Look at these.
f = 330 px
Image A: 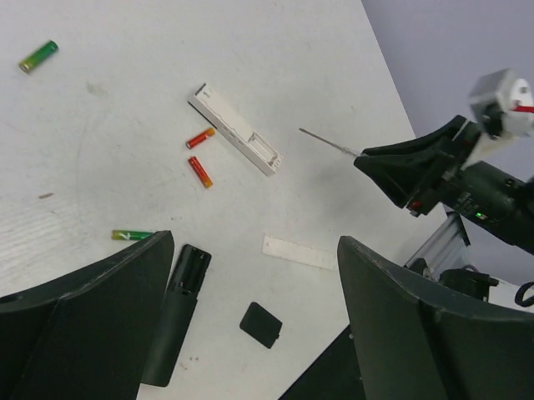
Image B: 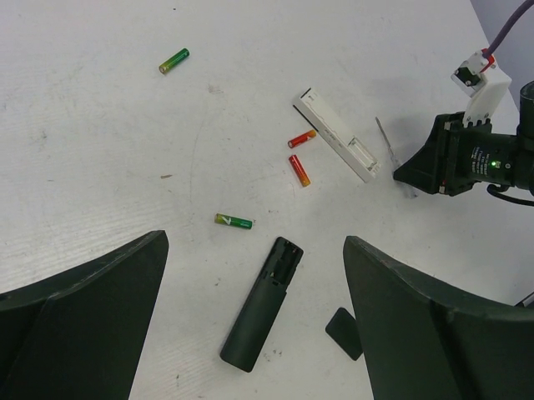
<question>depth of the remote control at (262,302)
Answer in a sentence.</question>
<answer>From the lens, the remote control at (262,302) is about 36.1 cm away.</answer>
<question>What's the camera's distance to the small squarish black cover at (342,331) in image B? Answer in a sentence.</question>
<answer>The distance from the camera to the small squarish black cover at (342,331) in image B is 40.0 cm.</answer>
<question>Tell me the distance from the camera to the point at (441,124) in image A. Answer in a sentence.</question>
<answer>The distance from the camera to the point at (441,124) in image A is 73.6 cm.</answer>
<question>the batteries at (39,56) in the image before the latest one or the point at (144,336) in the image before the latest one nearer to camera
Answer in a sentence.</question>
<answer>Measured from the camera, the closer of the batteries at (39,56) in the image before the latest one and the point at (144,336) in the image before the latest one is the point at (144,336) in the image before the latest one.</answer>
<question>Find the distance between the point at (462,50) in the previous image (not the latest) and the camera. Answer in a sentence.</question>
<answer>The range from the camera to the point at (462,50) in the previous image (not the latest) is 65.3 cm.</answer>
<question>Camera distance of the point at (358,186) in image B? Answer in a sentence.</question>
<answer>Seen from the camera, the point at (358,186) in image B lies at a depth of 46.3 cm.</answer>
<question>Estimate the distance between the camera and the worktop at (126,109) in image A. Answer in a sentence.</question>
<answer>The distance from the camera to the worktop at (126,109) in image A is 37.8 cm.</answer>
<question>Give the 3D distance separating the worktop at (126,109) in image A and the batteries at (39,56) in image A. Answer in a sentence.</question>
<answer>Measured in 3D, the distance from the worktop at (126,109) in image A to the batteries at (39,56) in image A is 9.4 cm.</answer>
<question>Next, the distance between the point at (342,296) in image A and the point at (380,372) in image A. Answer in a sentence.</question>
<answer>The distance separating the point at (342,296) in image A and the point at (380,372) in image A is roughly 45.1 cm.</answer>
